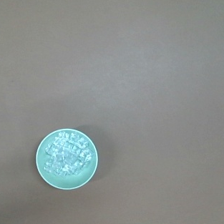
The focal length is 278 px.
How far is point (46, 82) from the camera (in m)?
0.64
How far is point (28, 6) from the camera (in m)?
0.62
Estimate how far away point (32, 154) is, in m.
0.65
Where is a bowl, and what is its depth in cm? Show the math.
Pixel: (66, 159)
Endpoints: (36, 159), (98, 159)
Span in pixels = 98 - 36 = 62 px
Physical span ~ 13.8 cm
Distance from the camera = focal length * physical span / span in pixels = 278 * 13.8 / 62 = 61.9 cm
